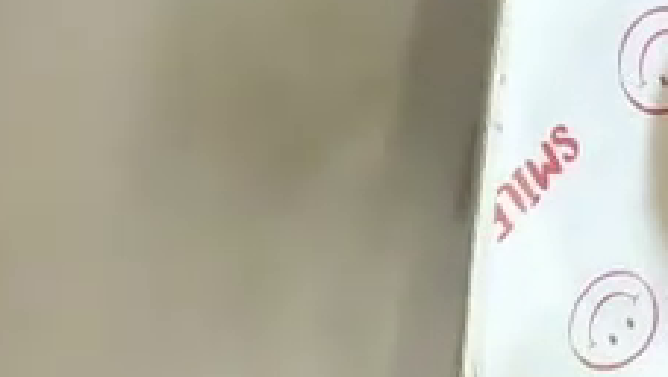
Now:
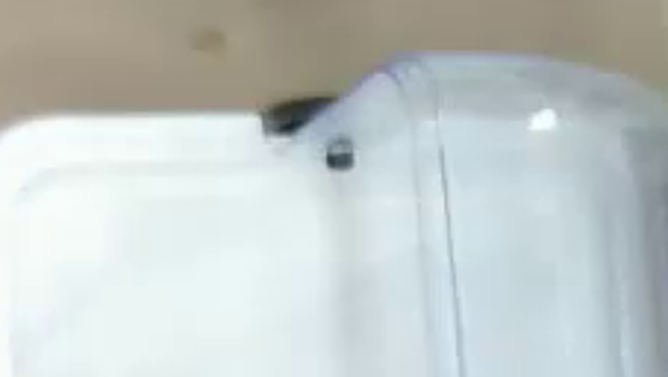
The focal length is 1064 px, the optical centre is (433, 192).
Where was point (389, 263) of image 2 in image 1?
out of view
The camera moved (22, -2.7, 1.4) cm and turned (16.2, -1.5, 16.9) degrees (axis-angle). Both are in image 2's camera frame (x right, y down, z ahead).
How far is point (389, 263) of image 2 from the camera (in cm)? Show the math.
In image 1: out of view, so can't triangulate
Estimated depth: about 46.8 cm
